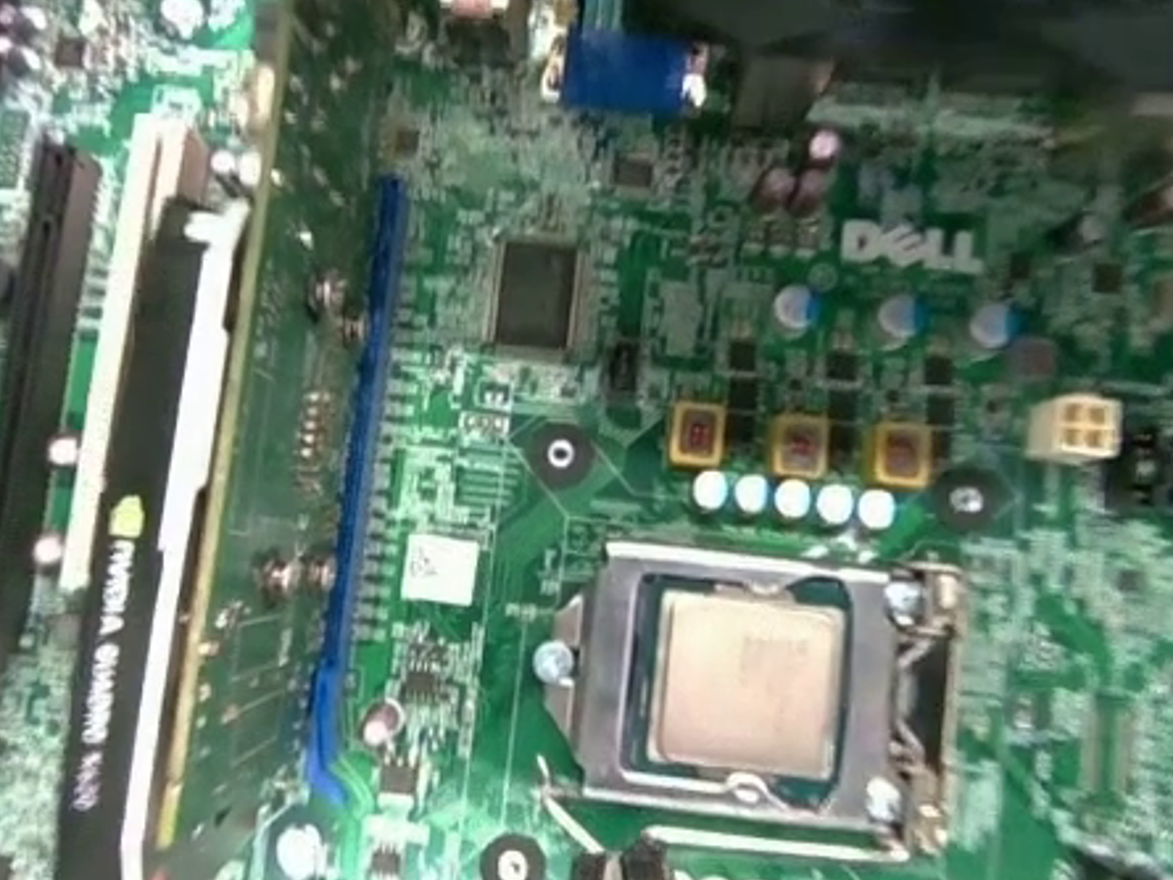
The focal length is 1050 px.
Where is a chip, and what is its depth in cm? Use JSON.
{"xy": [539, 283], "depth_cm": 19.6}
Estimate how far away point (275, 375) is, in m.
0.136
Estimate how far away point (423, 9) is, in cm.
20.0
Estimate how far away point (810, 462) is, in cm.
18.7
